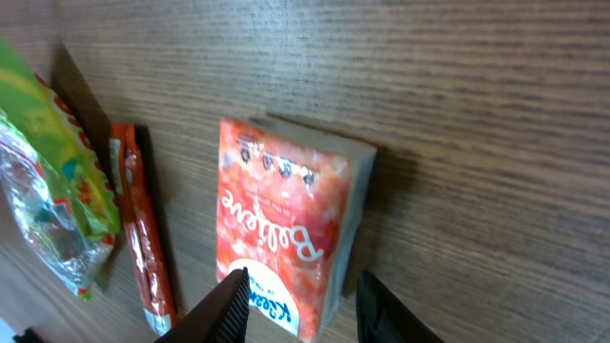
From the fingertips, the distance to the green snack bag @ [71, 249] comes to 218 mm.
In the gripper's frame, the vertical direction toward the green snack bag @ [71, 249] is down.
